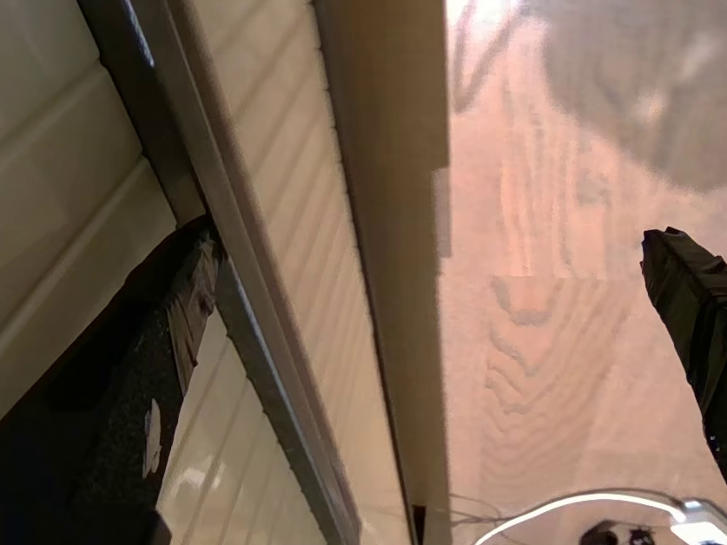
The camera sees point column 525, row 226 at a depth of 445 mm.
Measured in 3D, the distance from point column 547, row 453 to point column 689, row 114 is 500 mm.
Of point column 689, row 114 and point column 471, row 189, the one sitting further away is point column 471, row 189.
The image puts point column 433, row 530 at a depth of 960 mm.
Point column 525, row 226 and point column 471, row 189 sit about 58 mm from each other.
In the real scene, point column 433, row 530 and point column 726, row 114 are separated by 818 mm, point to point.
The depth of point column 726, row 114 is 357 mm.
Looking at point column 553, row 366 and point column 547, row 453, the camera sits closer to point column 553, row 366.
